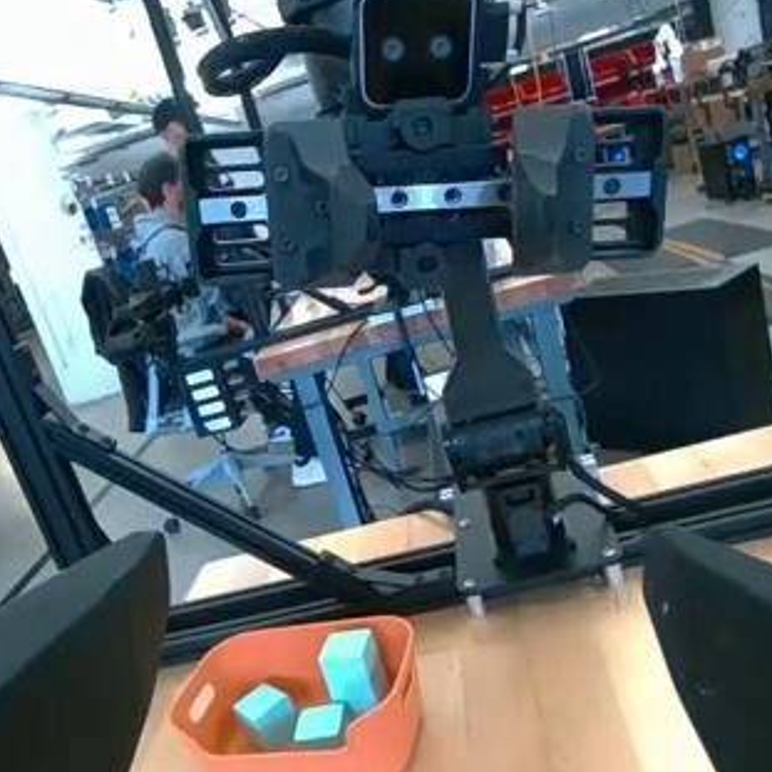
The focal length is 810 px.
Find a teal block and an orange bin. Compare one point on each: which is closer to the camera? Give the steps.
Teal block: at (351, 654), depth ≈ 49.9 cm
Orange bin: at (261, 656), depth ≈ 55.8 cm
Comparison: 49.9 < 55.8
Closer to the camera: teal block
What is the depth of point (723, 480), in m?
0.645
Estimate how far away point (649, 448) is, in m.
2.539
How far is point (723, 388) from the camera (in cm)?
230.7
